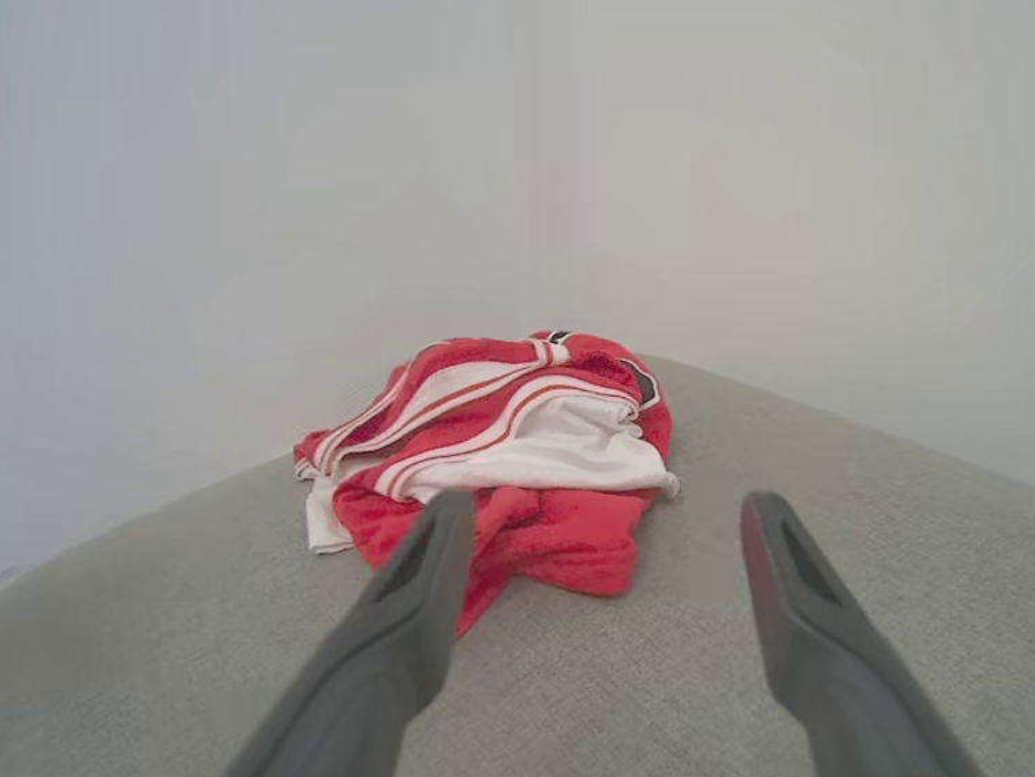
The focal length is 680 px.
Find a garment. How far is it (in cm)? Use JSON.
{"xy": [525, 422], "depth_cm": 35.3}
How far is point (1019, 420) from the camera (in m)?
0.490
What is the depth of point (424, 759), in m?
0.234
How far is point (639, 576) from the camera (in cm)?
30.4
